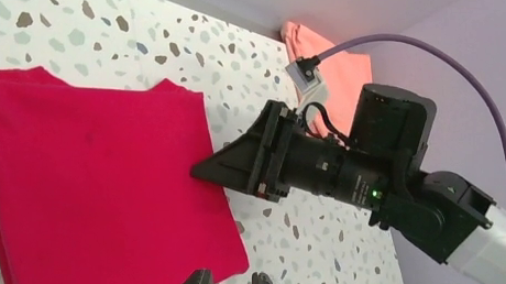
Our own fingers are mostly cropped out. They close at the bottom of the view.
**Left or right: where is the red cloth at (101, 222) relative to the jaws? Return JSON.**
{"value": "left"}

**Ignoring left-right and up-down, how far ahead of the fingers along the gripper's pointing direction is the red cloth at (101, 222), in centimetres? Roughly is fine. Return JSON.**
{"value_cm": 17}

